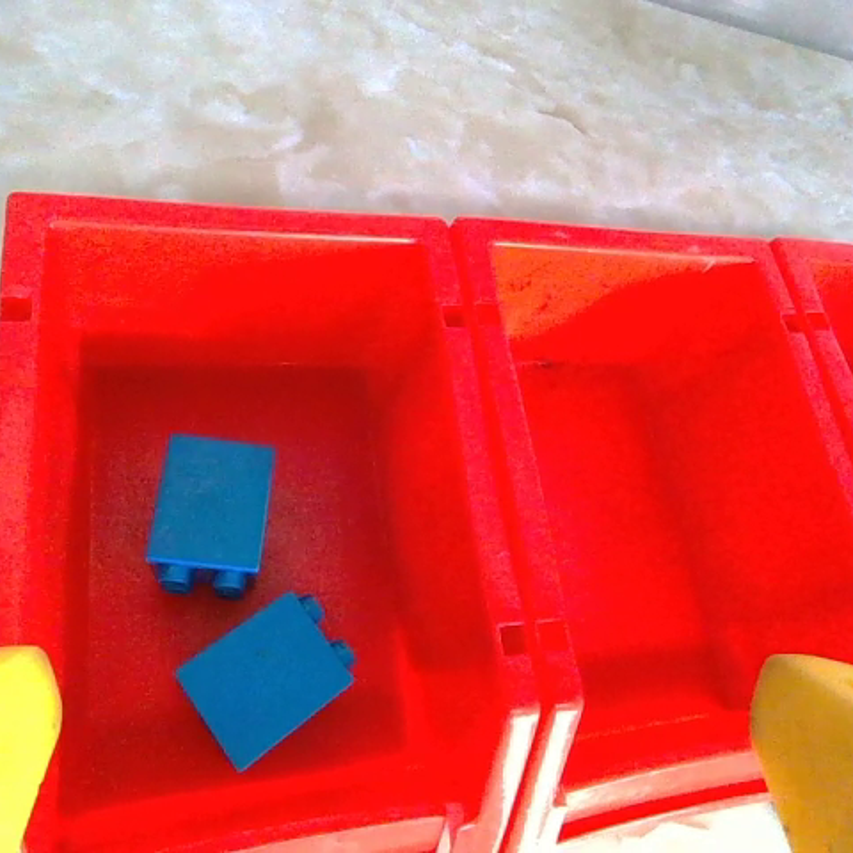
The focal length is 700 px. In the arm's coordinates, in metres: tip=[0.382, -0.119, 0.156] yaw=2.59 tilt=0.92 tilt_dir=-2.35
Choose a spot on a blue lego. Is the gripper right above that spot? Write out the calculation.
Blue lego: at (274, 670)
Spot straight below the gripper: (284, 720)
Offset right in the image ~ -0.003 m
Offset up in the image ~ 0.013 m
Image right, in the arm's axes = (cos(yaw), sin(yaw)) = (cos(2.59), sin(2.59)) = (-0.852, 0.524)
Image up, in the arm's axes = (-sin(yaw), cos(yaw)) = (-0.524, -0.852)
Move = offset right * image right + offset up * image up = -0.003 * (-0.852, 0.524) + 0.013 * (-0.524, -0.852) = (-0.004, -0.013) m
Target = tip + move = (0.382, -0.119) + (-0.004, -0.013) = (0.378, -0.132) m
Length of the move = sqrt((-0.004)**2 + (-0.013)**2) = 0.014 m
Lined up (within 0.02 m)? 0.014 < 0.02, so yes
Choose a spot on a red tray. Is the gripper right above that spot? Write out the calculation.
Red tray: at (297, 333)
Spot straight below the gripper: (284, 720)
Offset right in the image ~ -0.005 m
Offset up in the image ~ 0.124 m
Image right, in the arm's axes = (cos(yaw), sin(yaw)) = (cos(2.59), sin(2.59)) = (-0.852, 0.524)
Image up, in the arm's axes = (-sin(yaw), cos(yaw)) = (-0.524, -0.852)
Move = offset right * image right + offset up * image up = -0.005 * (-0.852, 0.524) + 0.124 * (-0.524, -0.852) = (-0.061, -0.108) m
Target = tip + move = (0.382, -0.119) + (-0.061, -0.108) = (0.321, -0.227) m
Length of the move = sqrt((-0.061)**2 + (-0.108)**2) = 0.124 m
Lined up (within 0.02 m)? 0.124 >= 0.02, so no
